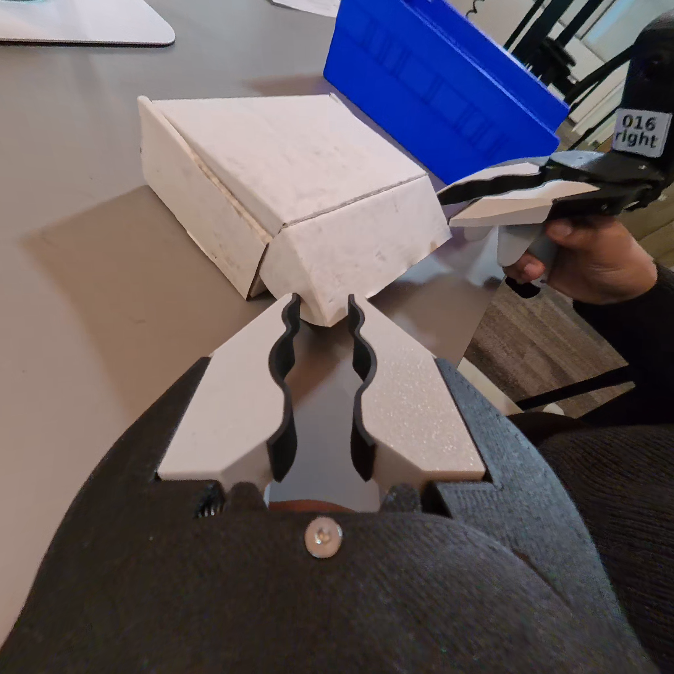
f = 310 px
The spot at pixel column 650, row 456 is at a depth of 9 inches.
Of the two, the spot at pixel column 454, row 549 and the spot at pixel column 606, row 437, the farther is the spot at pixel column 606, row 437.
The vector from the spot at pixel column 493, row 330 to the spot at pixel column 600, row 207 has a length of 58 inches.
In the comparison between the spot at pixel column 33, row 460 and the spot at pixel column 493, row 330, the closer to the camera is the spot at pixel column 33, row 460.
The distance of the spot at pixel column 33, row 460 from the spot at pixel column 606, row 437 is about 14 inches.
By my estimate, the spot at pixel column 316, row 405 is 7 inches from the camera.
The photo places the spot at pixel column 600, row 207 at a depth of 8 inches.
